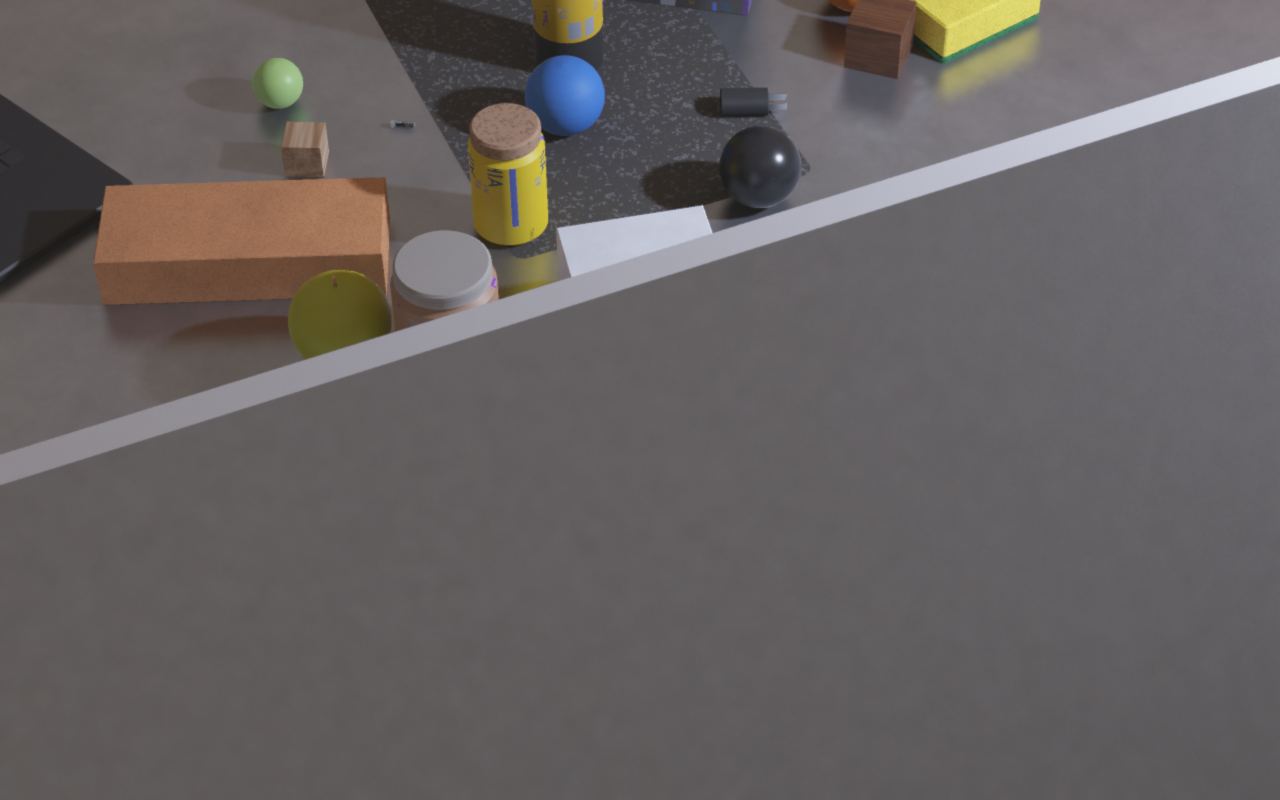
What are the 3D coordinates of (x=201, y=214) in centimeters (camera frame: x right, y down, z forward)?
(-34.7, -14.7, 198.5)

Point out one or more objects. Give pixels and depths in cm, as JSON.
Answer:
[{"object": "jar", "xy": [508, 174], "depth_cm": 196.2}, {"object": "ball", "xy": [277, 83], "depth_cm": 211.4}]

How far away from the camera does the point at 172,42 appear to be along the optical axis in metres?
2.208

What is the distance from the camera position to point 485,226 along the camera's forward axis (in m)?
2.011

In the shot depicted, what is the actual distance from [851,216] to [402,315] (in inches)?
21.99

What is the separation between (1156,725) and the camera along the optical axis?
75.76 inches

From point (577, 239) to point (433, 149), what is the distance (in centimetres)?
26.1

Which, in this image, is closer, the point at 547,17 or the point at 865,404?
the point at 865,404

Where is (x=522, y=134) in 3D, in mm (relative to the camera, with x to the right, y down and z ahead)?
(-92, -207, 1956)

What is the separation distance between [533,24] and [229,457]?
3.049 feet

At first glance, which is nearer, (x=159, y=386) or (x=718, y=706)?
(x=718, y=706)

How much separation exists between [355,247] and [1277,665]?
78.4 centimetres

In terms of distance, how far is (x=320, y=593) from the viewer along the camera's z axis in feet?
4.613

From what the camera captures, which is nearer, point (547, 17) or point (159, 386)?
point (159, 386)

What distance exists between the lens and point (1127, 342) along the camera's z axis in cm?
156.5

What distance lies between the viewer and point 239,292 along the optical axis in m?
1.977

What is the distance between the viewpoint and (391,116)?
213.7cm

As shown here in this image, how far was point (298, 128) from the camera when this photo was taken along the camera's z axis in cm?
207.7
